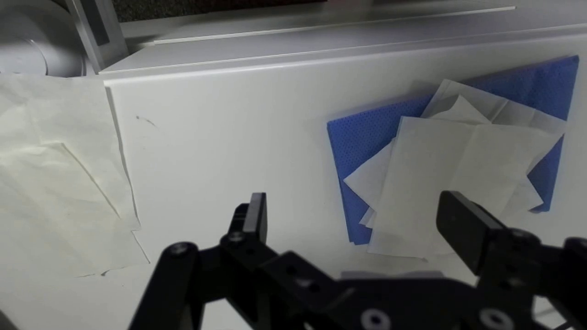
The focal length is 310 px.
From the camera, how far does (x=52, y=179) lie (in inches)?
14.00

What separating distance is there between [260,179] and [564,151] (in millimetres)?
349

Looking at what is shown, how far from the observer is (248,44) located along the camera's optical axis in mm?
422

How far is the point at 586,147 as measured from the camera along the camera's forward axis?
358 mm

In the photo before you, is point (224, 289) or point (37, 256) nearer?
point (224, 289)

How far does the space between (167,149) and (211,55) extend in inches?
5.03

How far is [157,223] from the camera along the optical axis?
0.395 meters

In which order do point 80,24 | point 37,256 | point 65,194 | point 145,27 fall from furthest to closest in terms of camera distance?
point 145,27, point 37,256, point 80,24, point 65,194

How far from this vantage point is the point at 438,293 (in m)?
0.079

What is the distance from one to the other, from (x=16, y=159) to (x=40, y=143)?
39mm

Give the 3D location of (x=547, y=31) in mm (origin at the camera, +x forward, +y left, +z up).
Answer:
(312, -257, 132)

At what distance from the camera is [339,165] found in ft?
1.155

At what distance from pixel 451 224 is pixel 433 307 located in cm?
8.4

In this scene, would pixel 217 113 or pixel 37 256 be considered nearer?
pixel 217 113

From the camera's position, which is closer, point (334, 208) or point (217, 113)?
point (217, 113)

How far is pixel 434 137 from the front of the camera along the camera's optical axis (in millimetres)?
329

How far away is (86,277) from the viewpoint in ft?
1.443

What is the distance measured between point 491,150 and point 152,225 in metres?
0.408

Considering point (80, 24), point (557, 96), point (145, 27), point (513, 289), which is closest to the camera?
point (513, 289)

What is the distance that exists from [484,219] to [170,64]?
0.330m

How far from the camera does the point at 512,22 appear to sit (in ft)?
1.203

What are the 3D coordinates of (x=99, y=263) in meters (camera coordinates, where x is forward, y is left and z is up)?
(0.427, 0.257, -0.135)

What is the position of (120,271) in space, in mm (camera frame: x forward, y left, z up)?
(437, 234, -148)
